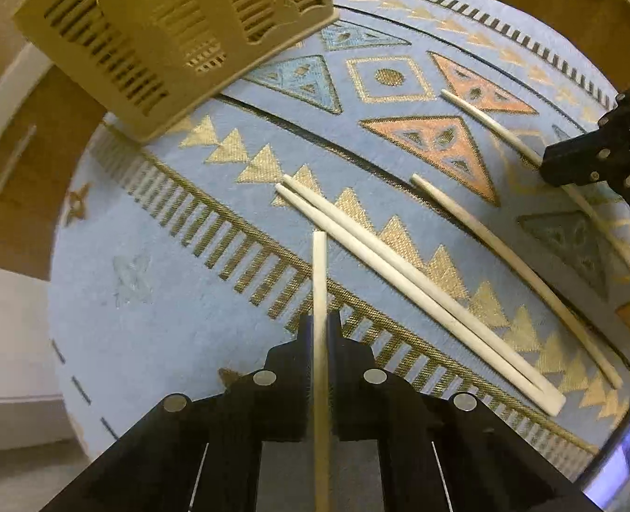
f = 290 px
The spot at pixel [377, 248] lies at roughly 5 in from the camera.
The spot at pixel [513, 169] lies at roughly 5 in from the camera.
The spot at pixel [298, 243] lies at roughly 6 in from the camera.
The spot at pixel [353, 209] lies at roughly 6 in from the camera.
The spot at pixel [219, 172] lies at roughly 6 in from the camera.
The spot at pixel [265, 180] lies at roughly 6 in from the camera.
